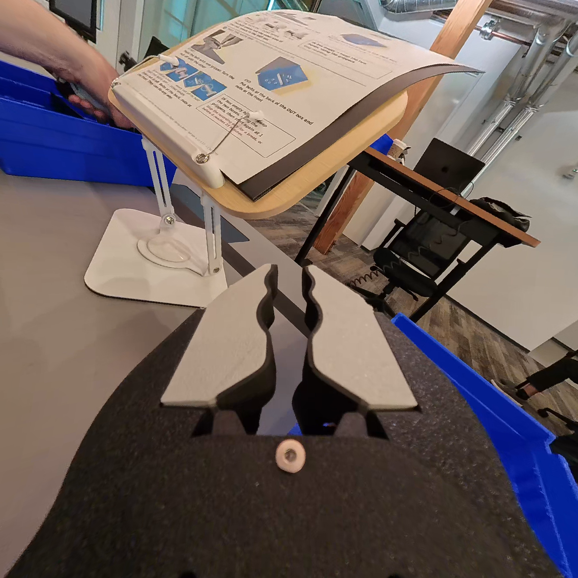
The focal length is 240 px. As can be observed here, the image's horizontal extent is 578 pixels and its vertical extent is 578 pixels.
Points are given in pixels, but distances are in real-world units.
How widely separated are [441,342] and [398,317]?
2650mm

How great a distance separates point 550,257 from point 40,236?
478.5 centimetres

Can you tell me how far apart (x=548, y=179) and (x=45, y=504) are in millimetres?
4774

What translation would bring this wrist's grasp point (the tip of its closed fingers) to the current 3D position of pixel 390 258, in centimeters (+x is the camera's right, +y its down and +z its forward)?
(79.3, -22.7, 174.7)

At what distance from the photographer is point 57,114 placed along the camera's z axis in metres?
0.339

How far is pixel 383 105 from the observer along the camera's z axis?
0.245 meters

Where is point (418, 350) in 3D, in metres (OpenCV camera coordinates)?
(0.042, 0.020, 0.078)

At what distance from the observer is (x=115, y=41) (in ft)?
12.086

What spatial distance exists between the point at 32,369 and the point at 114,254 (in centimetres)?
17.3

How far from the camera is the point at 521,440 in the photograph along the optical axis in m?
0.293

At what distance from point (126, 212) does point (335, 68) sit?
372 mm

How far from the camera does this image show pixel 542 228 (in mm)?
3197

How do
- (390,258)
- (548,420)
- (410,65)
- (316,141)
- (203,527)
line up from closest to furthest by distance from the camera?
1. (203,527)
2. (316,141)
3. (410,65)
4. (390,258)
5. (548,420)

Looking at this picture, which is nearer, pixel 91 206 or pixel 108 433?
pixel 108 433

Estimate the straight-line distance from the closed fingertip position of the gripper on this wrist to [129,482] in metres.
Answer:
0.113

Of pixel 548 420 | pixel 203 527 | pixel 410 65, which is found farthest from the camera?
pixel 548 420

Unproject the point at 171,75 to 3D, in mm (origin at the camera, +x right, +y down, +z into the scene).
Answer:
(-152, -276, 313)

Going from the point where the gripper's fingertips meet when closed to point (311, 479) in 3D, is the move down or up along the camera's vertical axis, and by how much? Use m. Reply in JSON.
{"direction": "down", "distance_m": 0.047}

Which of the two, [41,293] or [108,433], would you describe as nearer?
[108,433]

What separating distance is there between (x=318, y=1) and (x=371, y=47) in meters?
1.670

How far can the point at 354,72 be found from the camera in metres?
0.272

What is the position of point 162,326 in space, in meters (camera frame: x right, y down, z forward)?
(-0.143, 0.042, 0.274)

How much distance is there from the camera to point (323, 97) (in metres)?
0.259

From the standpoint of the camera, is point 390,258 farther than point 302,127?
Yes

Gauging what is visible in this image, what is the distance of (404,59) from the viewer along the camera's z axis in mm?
289

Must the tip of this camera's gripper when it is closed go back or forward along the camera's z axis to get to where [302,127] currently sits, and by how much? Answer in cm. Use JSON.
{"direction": "forward", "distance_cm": 10.3}

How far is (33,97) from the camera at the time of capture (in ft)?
1.466
